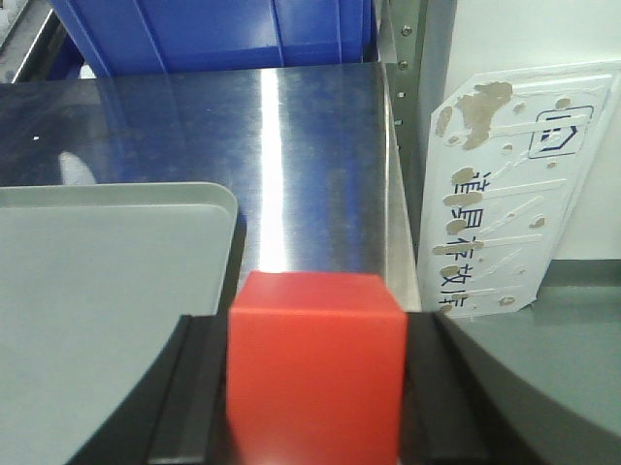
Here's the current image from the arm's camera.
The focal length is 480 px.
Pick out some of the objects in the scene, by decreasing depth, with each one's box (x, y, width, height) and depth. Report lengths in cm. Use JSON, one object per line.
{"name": "blue plastic bin", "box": [50, 0, 322, 77], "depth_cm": 53.1}
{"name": "gray tray", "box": [0, 183, 237, 281], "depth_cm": 34.5}

